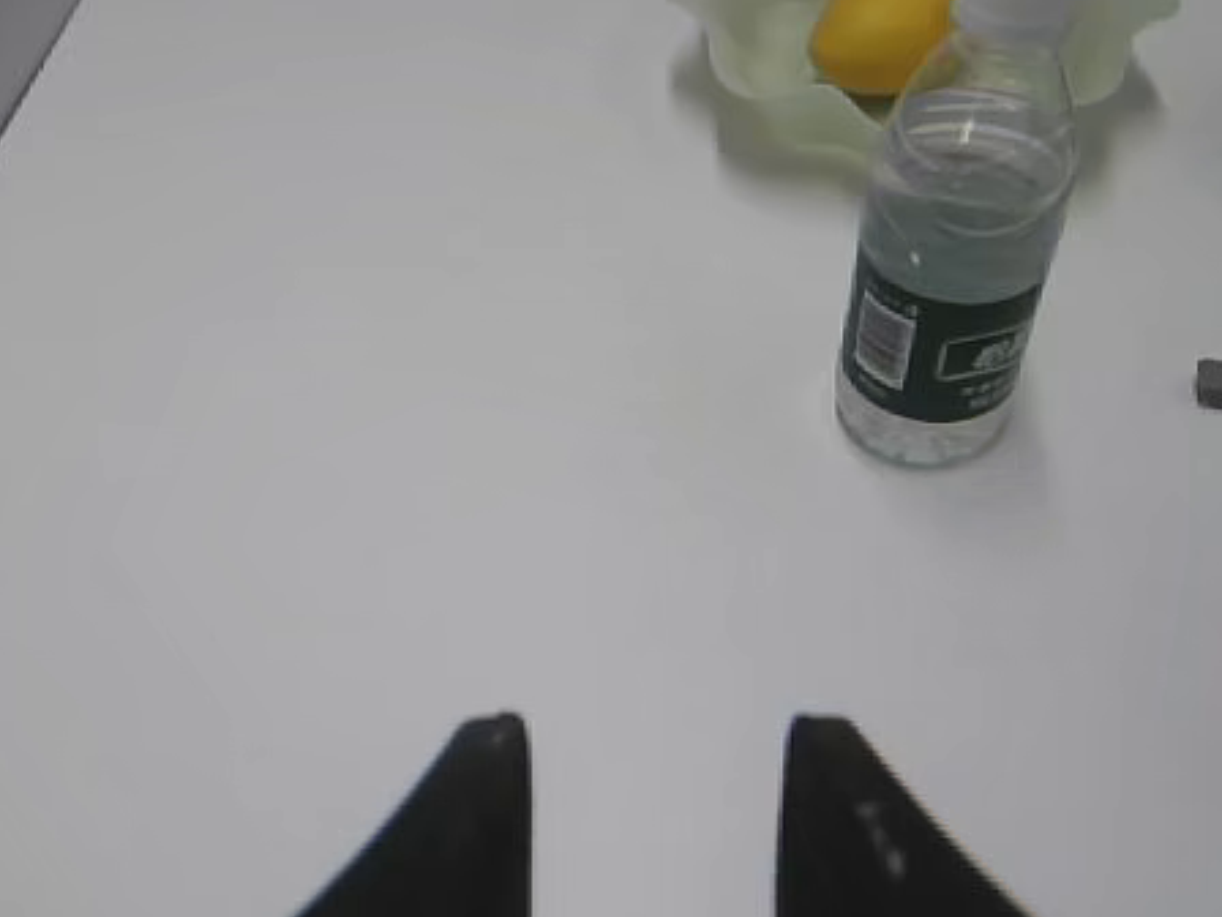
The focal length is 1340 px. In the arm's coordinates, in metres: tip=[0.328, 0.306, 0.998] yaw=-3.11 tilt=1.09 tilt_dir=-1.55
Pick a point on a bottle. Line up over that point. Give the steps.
Bottle: at (977, 167)
Spot straight below the gripper: below the picture
Gap right in the picture ≈ 0.095 m
Gap up in the picture ≈ 0.251 m
Picture right, in the arm's axes = (cos(yaw), sin(yaw)) = (cos(-3.11), sin(-3.11)) = (-1.000, -0.032)
Picture up, in the arm's axes = (-sin(yaw), cos(yaw)) = (0.032, -1.000)
Move = gap right × picture right + gap up × picture up = 0.095 × (-1.000, -0.032) + 0.251 × (0.032, -1.000) = (-0.087, -0.254) m
Target = tip + move = (0.328, 0.306) + (-0.087, -0.254) = (0.241, 0.052) m
Distance to move = √((-0.087)² + (-0.254)²) = 0.268 m
Already lined up (within 0.02 m)? 0.268 ≥ 0.02, so no
